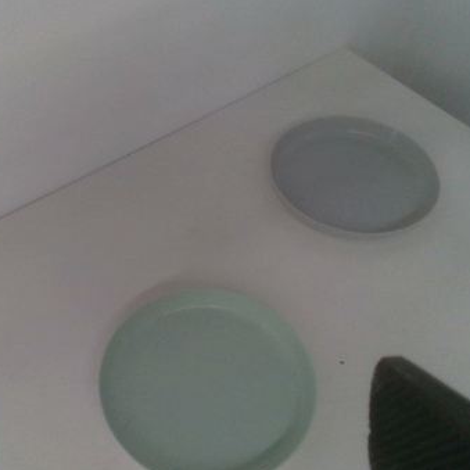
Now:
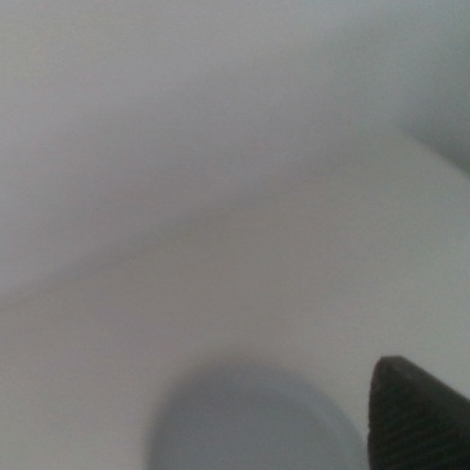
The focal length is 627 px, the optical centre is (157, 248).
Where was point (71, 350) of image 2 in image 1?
[30, 295]
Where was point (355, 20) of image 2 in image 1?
out of view
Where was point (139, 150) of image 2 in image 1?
[85, 87]
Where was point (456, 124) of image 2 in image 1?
[406, 41]
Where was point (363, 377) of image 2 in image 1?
[317, 304]
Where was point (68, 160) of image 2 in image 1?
[12, 102]
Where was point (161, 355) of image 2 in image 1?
[121, 295]
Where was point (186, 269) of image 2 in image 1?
[141, 207]
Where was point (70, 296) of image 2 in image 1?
[25, 241]
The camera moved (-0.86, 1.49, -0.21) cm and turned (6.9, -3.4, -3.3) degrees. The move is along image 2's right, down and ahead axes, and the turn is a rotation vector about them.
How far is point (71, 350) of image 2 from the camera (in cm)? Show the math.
In image 1: (30, 295)
Lens distortion: small
With the camera's turn undone = (30, 295) rotated by (-6.9, 3.4, 3.3) degrees = (62, 365)
Disparity in y = 365 − 350 = 15 px
Pixels from centre = 365 − 248 = 117 px
Depth = (focal length × move down − pixels from centre × move ahead) ÷ disparity = (627 × 1.49 − 117 × (-0.21)) ÷ 15 = (934.23 − (-24.57)) ÷ 15 = 958.8 ÷ 15 = 63.9 cm
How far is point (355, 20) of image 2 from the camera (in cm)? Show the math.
In image 1: out of view, so can't triangulate
Estimated depth ≈ 75.7 cm
